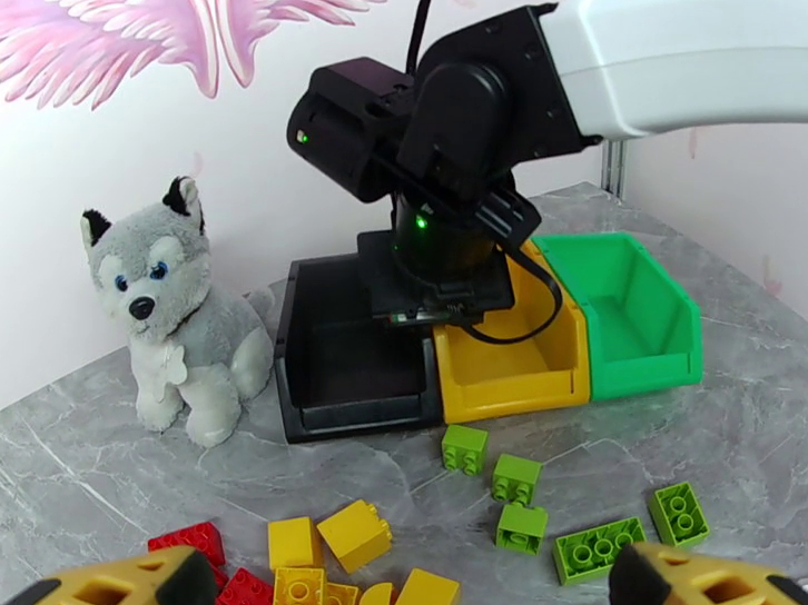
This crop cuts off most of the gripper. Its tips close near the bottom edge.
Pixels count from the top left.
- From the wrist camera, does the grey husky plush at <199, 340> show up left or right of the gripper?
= left
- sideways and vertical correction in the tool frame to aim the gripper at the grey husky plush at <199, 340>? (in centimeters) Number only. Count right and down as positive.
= -18.3, 8.0
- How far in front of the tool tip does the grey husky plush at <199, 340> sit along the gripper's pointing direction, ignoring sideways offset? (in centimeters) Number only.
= 27.2
